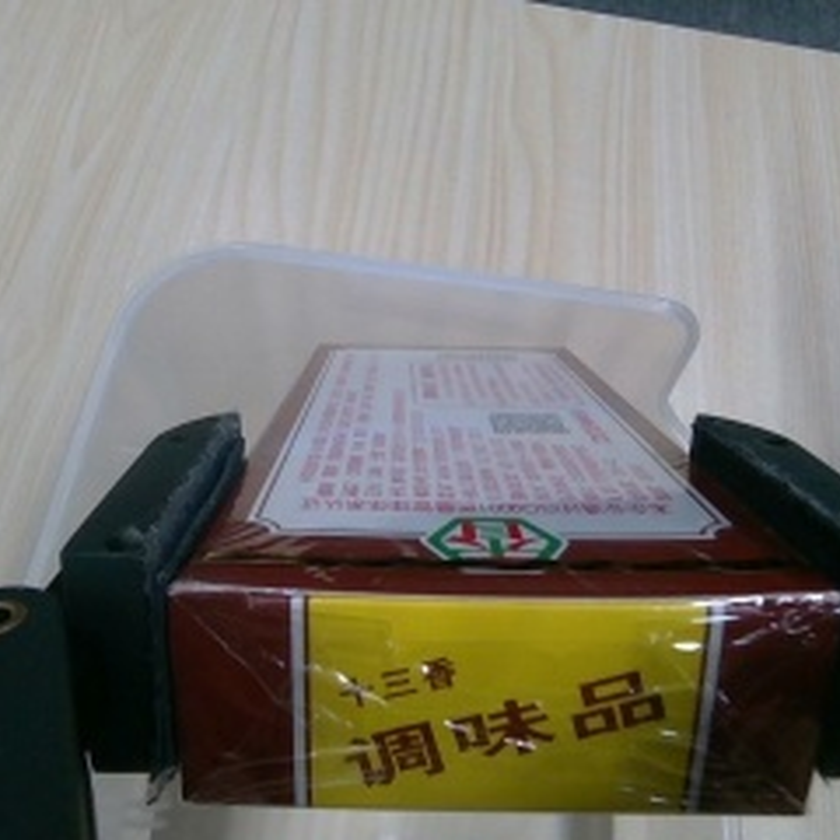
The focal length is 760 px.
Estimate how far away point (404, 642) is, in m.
0.068
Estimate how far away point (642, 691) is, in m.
0.069
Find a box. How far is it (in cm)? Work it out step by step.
Location: (498, 624)
Opposite edges: (180, 579), (824, 579)
Size in the image = 824 - 180 = 644 px
Actual size ~ 6.0 cm
Distance from the camera = focal length * actual size / size in the image = 760 * 6.0 / 644 = 7.1 cm
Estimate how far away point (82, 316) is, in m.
0.262
